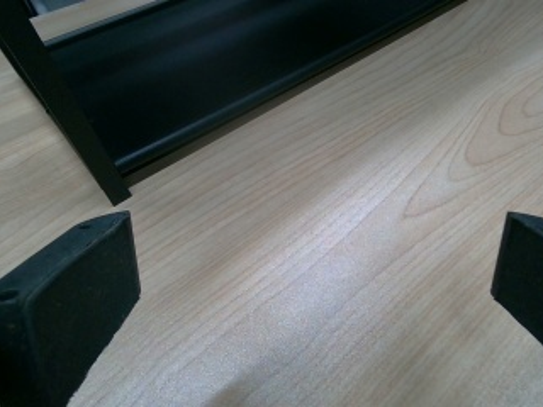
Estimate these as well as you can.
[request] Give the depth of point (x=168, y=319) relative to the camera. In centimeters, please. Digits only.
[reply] 17.6
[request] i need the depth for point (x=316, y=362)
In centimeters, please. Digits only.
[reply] 15.9
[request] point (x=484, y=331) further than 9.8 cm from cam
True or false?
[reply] true
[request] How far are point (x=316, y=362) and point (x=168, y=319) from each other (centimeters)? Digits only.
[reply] 7.2
